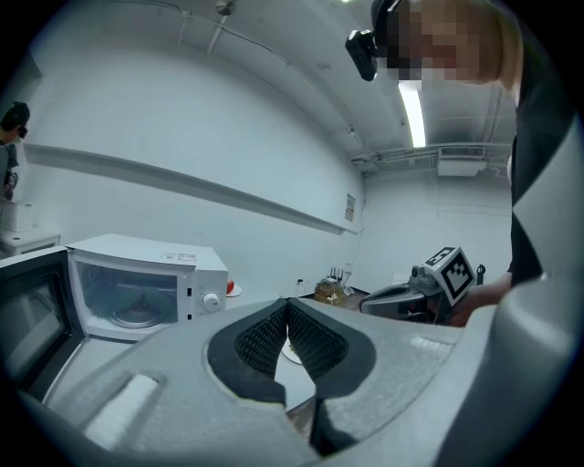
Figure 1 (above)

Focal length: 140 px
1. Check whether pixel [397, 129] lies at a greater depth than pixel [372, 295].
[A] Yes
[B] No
A
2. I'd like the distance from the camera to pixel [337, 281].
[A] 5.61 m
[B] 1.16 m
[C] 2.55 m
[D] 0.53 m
C
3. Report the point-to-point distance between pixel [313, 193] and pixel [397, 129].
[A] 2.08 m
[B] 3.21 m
A
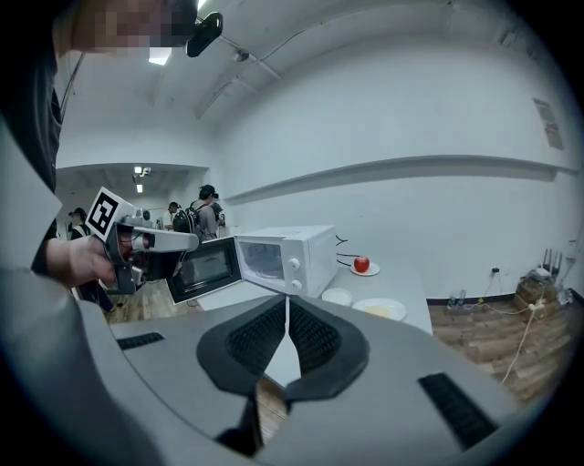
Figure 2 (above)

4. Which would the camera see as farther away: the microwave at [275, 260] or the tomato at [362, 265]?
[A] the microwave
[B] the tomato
A
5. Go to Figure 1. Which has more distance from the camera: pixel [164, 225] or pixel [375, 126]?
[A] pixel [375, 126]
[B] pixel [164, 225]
A
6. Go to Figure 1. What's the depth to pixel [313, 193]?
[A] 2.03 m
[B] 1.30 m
A
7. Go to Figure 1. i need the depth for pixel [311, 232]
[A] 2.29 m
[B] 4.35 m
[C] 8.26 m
A
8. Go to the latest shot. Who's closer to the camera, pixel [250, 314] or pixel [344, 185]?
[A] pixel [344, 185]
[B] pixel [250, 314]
B
